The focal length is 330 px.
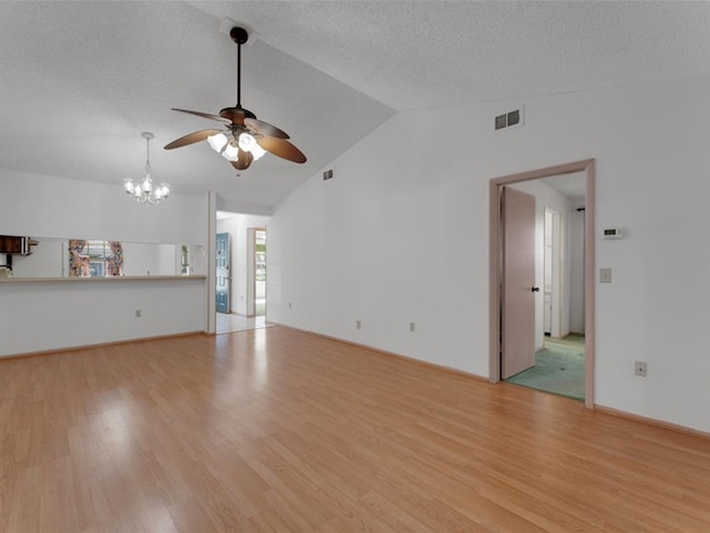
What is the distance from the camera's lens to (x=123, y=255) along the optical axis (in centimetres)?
520

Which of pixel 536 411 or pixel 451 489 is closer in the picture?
pixel 451 489

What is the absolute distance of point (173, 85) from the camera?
3.14 m

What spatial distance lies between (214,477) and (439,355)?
8.76 ft

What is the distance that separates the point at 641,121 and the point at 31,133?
5.81 metres

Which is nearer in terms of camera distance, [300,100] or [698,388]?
[698,388]

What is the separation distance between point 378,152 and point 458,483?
3.92 meters

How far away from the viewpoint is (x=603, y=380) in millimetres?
2762

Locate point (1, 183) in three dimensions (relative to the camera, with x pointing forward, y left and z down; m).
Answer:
(4.22, 4.49, -1.06)

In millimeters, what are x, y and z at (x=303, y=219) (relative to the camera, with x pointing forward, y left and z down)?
(5954, 929, -842)

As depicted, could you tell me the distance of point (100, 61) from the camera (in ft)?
8.96

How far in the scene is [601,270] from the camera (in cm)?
278

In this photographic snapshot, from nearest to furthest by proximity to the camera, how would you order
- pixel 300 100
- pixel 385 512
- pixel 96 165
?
pixel 385 512, pixel 300 100, pixel 96 165

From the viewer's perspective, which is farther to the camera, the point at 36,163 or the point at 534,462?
the point at 36,163

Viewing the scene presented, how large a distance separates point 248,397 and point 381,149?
11.3ft

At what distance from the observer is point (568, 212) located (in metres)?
5.87

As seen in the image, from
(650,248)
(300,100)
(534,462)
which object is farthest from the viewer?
(300,100)

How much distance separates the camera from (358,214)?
4891mm

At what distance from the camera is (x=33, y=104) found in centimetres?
313

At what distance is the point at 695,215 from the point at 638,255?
424 millimetres

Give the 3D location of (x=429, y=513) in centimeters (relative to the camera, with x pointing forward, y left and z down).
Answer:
(162, -37, 121)

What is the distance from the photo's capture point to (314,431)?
2.43 meters

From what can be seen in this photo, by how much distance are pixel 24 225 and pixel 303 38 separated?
4504mm
